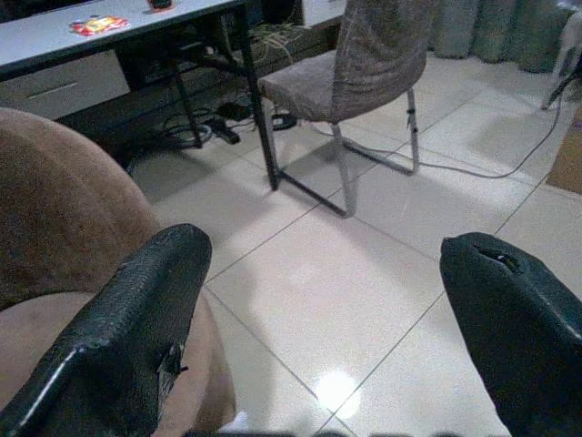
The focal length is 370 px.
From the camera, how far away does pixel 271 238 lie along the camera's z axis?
1264 millimetres

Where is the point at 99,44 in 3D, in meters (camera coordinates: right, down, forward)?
(-0.435, -0.389, 0.830)

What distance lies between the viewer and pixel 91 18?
0.948m

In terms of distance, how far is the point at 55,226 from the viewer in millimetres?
601

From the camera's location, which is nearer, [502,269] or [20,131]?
[502,269]

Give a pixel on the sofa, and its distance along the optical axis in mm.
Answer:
[65,210], 587 mm

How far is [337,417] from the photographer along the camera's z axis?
0.815 metres

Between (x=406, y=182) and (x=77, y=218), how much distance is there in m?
1.125

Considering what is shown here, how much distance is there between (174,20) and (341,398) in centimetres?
98.6

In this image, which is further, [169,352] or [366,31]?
[366,31]

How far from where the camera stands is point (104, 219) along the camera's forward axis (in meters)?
0.586

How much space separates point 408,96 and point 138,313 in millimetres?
1325

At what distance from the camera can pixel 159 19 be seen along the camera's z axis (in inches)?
35.60

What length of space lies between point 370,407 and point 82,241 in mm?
680

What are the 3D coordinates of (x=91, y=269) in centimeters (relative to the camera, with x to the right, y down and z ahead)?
(-34.5, 9.0, 63.1)

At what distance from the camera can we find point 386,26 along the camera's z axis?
0.903 metres

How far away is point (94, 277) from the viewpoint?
25.26 inches

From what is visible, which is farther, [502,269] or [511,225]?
[511,225]
